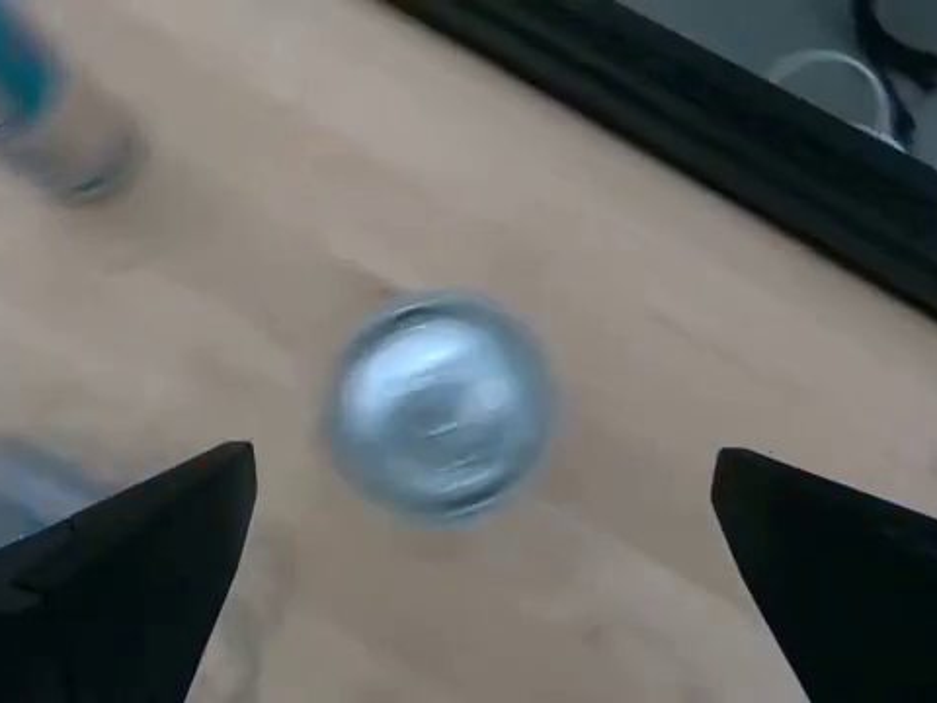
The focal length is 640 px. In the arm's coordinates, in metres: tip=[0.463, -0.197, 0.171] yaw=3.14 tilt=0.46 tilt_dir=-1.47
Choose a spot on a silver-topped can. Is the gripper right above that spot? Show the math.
Silver-topped can: pixel (440, 407)
Where the gripper would land: (483, 447)
Error right in the picture ≈ -0.011 m
Error up in the picture ≈ 0.010 m
Picture right, in the arm's axes = (cos(yaw), sin(yaw)) = (cos(3.14), sin(3.14)) = (-1.000, 0.002)
Picture up, in the arm's axes = (-sin(yaw), cos(yaw)) = (-0.002, -1.000)
Move = error right × picture right + error up × picture up = -0.011 × (-1.000, 0.002) + 0.010 × (-0.002, -1.000) = (0.011, -0.010) m
New position = tip + move = (0.463, -0.197) + (0.011, -0.010) = (0.474, -0.207) m
Distance to move = √(0.011² + (-0.010)²) = 0.015 m
Lined up (within 0.02 m)? 0.015 < 0.02, so yes
